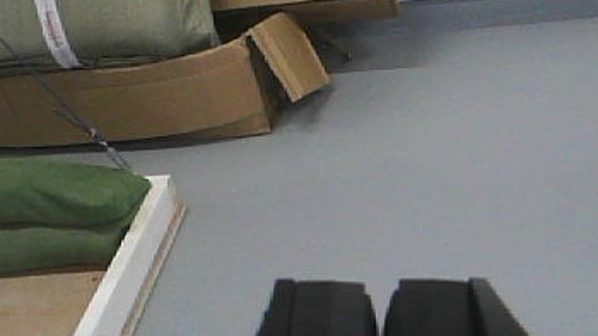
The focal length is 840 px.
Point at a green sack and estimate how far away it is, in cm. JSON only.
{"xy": [23, 188], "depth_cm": 160.3}
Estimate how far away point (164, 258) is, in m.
1.682
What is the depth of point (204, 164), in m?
2.002
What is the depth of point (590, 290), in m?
1.459
